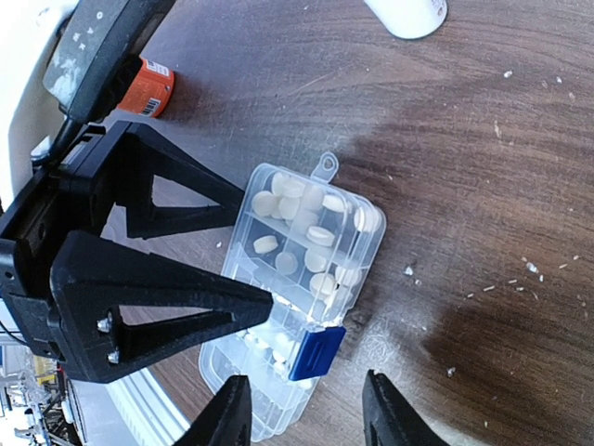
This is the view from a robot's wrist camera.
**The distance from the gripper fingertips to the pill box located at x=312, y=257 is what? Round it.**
0.06 metres.

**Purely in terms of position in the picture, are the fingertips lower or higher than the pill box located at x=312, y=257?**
The fingertips are lower in the picture.

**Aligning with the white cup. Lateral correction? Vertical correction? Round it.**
0.04 metres right and 0.12 metres up should do it.

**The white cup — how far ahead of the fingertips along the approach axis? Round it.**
Around 0.07 metres to go.

